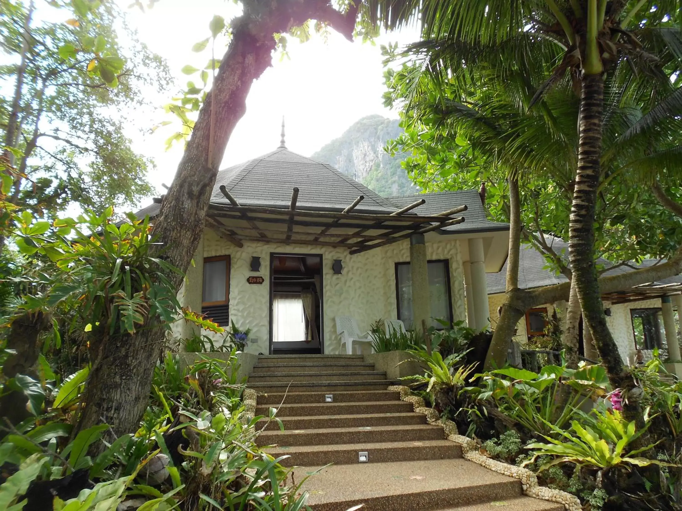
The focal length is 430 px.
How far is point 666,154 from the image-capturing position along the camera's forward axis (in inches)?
226

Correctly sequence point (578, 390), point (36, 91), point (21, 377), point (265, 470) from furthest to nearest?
1. point (36, 91)
2. point (578, 390)
3. point (265, 470)
4. point (21, 377)

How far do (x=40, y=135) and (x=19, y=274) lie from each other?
12940 mm

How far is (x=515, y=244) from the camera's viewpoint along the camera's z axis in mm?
7305

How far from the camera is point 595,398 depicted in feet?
16.3

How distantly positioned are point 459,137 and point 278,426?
6.07 m

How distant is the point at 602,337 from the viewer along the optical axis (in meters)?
4.27

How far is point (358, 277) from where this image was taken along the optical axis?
9.72 metres

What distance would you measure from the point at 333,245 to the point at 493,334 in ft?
12.9

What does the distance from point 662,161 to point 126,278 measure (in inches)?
260

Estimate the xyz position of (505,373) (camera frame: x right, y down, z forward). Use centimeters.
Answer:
(177, 127, 464)

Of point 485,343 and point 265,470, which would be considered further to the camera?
point 485,343

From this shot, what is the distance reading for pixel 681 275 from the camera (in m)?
16.0

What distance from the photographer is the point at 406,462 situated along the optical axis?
476 centimetres

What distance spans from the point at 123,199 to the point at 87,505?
585 inches

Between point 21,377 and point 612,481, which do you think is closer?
point 21,377

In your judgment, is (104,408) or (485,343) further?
(485,343)

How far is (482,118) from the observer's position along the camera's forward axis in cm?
695

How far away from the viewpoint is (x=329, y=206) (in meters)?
7.93

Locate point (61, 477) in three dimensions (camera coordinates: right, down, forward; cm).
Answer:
(-136, 109, 210)

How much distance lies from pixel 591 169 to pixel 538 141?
5.69 ft

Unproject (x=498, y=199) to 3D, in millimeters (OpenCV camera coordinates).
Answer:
(4334, -1543, 11844)

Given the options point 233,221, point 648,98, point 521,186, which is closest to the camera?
point 648,98
